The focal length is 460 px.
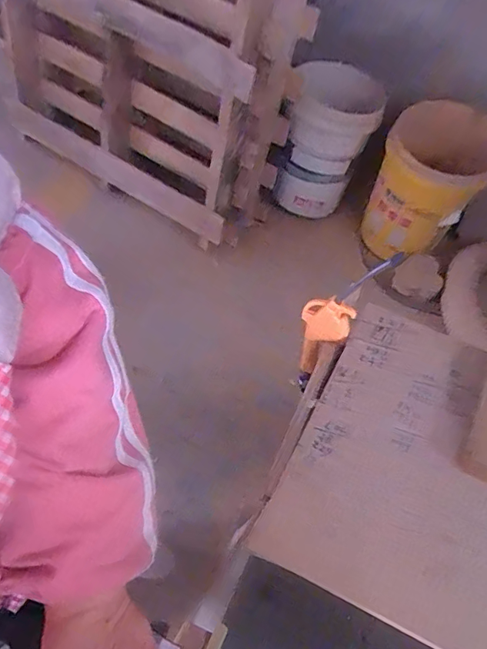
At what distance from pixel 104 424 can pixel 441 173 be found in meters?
1.376

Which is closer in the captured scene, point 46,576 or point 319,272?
point 46,576

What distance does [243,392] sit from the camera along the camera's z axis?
143.5cm

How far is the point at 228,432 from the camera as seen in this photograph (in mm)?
1328

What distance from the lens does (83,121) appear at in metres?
1.768

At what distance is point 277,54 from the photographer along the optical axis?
1.487 meters

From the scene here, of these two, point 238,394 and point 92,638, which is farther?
point 238,394

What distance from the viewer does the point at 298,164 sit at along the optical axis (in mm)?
1639

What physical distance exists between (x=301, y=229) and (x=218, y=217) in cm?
32.9

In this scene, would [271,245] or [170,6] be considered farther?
[271,245]

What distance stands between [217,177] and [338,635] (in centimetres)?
146.4

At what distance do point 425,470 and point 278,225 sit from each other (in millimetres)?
1385

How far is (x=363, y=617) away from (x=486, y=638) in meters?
0.102

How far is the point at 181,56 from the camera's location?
134.4 cm

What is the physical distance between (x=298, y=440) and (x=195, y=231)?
128.7 centimetres

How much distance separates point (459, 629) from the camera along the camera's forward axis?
35.3cm

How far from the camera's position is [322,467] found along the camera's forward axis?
43.7 centimetres

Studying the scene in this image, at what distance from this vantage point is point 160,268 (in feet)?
5.697

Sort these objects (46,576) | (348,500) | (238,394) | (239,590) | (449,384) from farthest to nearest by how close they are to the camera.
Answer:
1. (238,394)
2. (449,384)
3. (348,500)
4. (239,590)
5. (46,576)

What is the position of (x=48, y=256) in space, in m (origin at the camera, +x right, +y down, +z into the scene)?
(-0.110, -0.035, 0.267)

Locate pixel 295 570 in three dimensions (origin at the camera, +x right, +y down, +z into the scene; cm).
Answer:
(4.8, 23.0, 39.0)

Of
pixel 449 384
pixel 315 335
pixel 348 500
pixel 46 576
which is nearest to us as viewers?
pixel 46 576

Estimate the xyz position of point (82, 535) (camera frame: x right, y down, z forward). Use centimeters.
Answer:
(-10.7, 14.2, 28.1)
